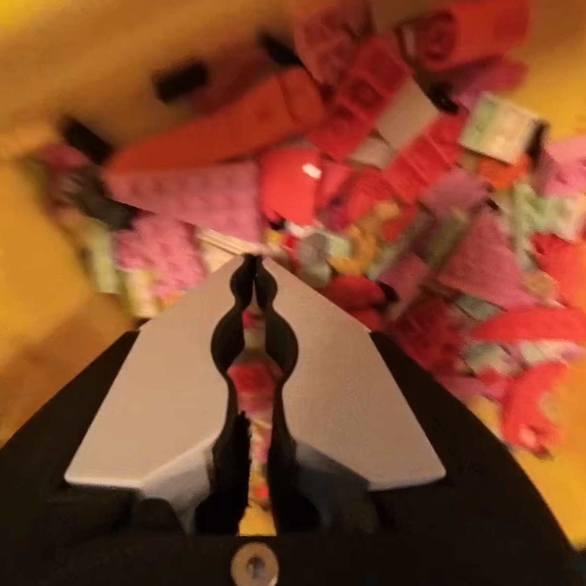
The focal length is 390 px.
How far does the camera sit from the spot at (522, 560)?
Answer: 5.7 centimeters
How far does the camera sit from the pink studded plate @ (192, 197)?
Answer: 13.0 centimeters
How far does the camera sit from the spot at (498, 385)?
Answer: 20.0 centimeters
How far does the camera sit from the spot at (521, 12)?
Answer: 11.4 centimeters
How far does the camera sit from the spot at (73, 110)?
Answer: 11.9 centimeters
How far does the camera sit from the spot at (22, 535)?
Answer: 5.3 centimeters
